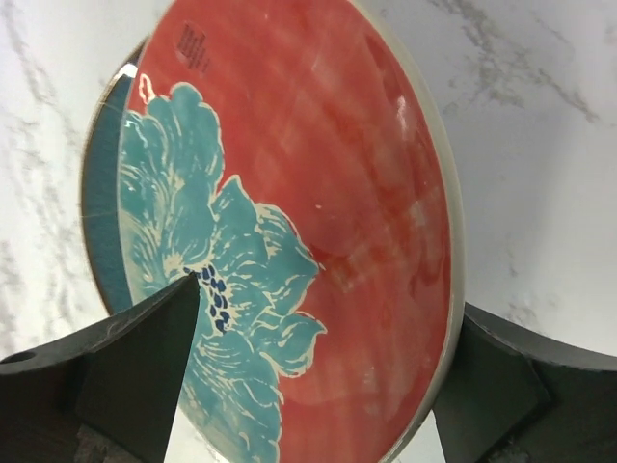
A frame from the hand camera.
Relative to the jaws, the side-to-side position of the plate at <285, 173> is 0.6 cm left.
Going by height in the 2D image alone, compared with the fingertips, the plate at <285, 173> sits higher.
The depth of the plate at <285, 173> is 15.2 cm.
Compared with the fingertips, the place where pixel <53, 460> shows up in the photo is lower.
